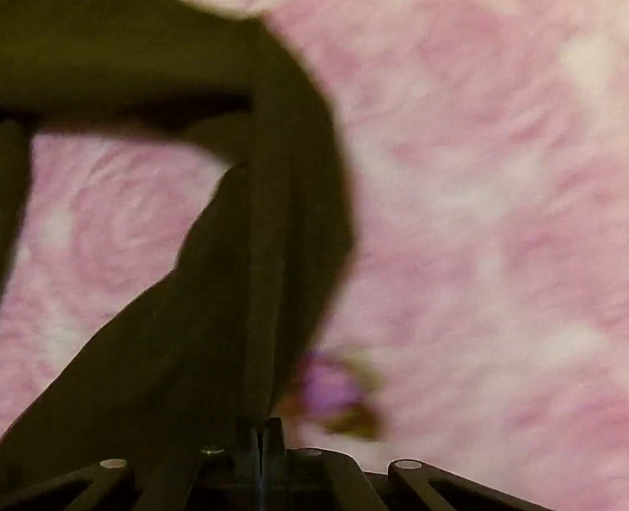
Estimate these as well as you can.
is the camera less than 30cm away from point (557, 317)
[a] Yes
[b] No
[a] Yes
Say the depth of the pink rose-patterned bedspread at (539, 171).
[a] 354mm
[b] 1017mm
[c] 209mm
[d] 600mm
[c] 209mm
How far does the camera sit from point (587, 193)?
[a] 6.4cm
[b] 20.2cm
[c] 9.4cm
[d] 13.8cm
[b] 20.2cm
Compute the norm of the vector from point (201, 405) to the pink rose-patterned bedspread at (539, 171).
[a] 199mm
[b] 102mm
[a] 199mm
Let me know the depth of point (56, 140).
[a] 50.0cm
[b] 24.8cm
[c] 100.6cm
[b] 24.8cm
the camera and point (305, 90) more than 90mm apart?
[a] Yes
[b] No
[a] Yes
